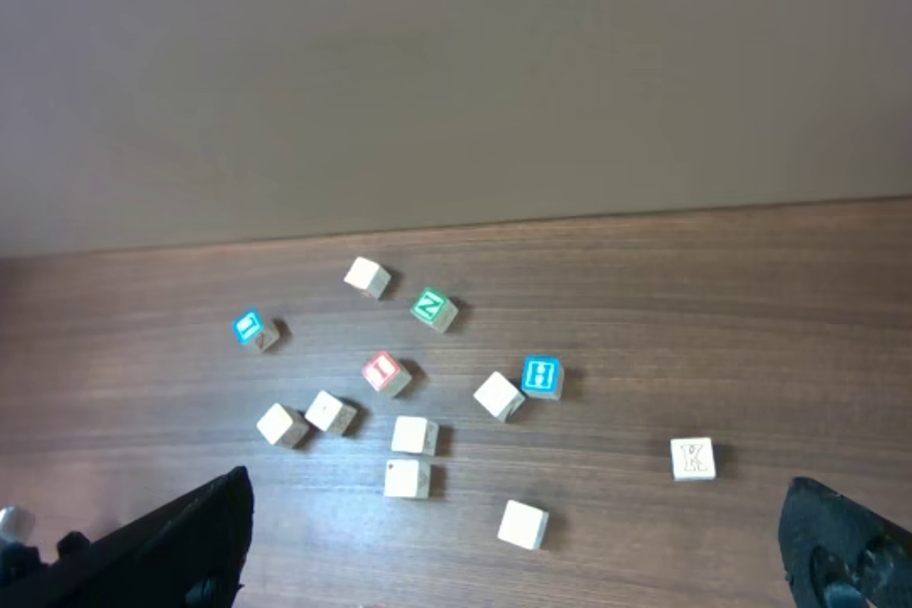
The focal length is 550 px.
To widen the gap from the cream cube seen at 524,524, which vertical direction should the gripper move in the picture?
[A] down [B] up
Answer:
B
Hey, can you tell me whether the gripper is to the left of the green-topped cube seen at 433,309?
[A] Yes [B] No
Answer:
B
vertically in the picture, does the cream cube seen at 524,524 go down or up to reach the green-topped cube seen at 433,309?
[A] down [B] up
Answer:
B
